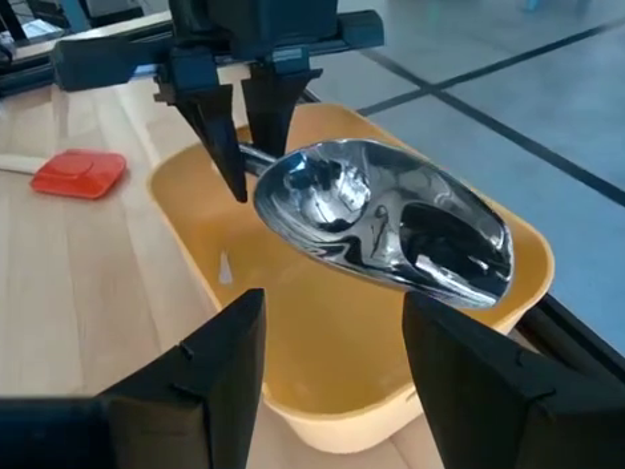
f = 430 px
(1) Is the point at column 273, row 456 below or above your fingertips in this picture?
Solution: Below
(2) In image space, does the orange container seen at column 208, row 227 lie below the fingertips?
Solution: No
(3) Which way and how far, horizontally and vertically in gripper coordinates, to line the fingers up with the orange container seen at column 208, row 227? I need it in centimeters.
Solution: Left by 8 centimeters, down by 5 centimeters
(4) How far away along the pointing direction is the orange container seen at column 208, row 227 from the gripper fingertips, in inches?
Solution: Roughly 8 inches
